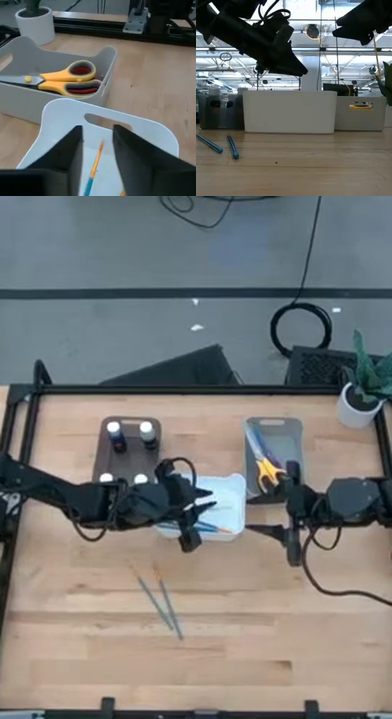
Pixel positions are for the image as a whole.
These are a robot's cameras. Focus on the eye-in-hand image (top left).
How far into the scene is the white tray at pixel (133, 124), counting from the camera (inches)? 7.4 in
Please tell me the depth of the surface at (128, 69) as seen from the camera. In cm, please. 38.6 cm
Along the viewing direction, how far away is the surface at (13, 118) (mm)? 282 mm
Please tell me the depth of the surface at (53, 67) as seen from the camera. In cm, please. 34.5 cm
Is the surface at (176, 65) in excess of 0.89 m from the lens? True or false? false
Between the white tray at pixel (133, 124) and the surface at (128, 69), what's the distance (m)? 0.218 m
